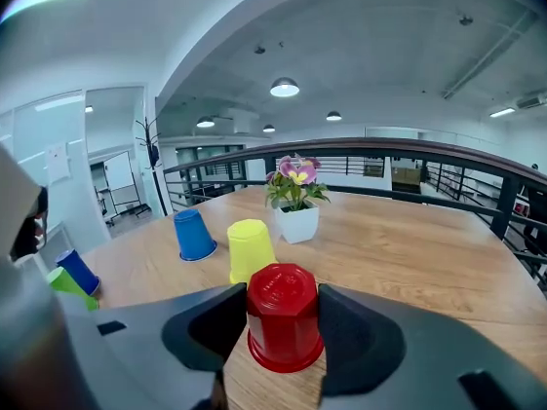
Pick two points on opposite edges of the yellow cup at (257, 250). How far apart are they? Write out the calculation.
True span ≈ 5.0 cm
Edges: (230, 252), (272, 249)
Span in pixels = √((272 - 230)² + (252 - 249)²) = 42 px
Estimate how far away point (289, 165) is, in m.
0.223
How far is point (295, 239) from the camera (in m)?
0.263
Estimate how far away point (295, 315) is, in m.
0.075
